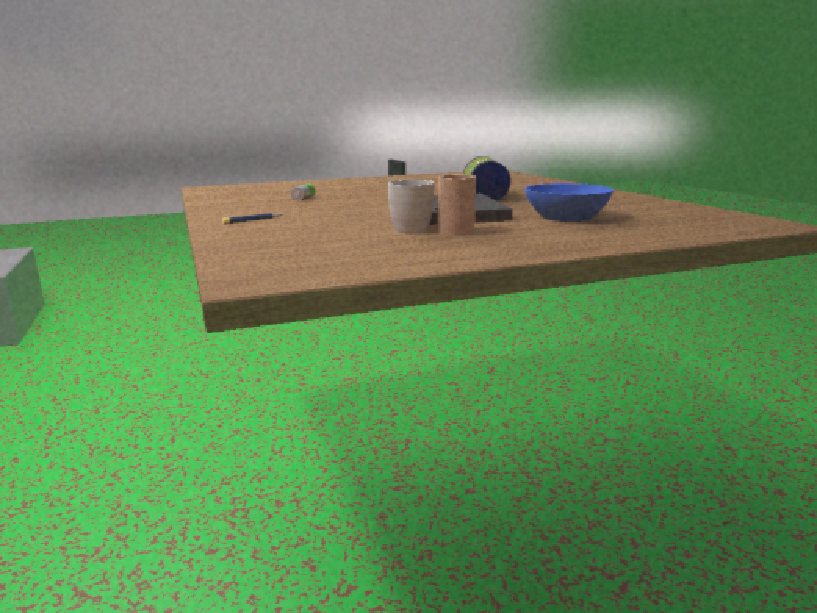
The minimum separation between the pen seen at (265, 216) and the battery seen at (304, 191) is 157 mm.
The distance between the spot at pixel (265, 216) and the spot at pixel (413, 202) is 256 mm.
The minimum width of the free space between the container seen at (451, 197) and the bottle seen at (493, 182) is 227 mm.
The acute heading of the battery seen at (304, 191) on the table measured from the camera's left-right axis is 73 degrees.
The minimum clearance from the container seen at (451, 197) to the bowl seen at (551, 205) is 107 mm.
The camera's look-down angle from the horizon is 19 degrees.
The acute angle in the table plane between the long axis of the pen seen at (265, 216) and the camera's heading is 55 degrees.
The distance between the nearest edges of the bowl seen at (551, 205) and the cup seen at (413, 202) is 150 mm.
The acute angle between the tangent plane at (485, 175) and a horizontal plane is 90 degrees.
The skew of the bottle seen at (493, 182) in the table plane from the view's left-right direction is 89 degrees.
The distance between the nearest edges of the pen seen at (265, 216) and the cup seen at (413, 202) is 197 mm.
